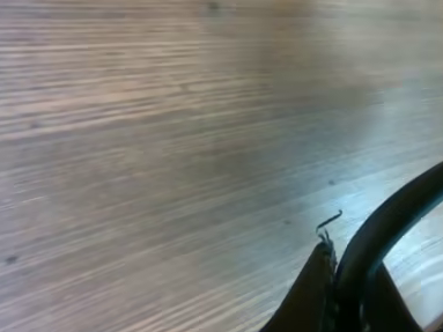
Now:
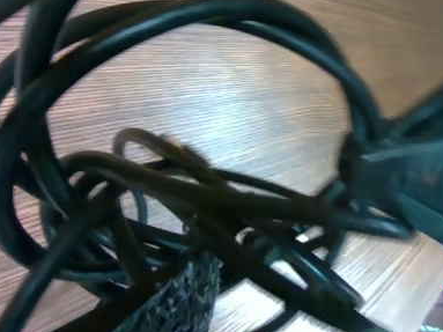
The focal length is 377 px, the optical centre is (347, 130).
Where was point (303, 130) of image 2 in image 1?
out of view
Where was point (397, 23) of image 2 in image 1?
out of view
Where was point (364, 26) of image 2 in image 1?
out of view
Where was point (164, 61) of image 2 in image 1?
out of view
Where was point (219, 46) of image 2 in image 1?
out of view
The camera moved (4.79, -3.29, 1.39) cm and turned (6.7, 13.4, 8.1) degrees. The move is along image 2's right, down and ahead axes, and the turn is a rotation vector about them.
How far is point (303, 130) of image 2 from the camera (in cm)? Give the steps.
Match in image 1: out of view, so can't triangulate
Depth by eye ≈ 38.3 cm
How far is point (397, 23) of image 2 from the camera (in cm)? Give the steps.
Match in image 1: out of view, so can't triangulate
Depth by eye ≈ 54.6 cm
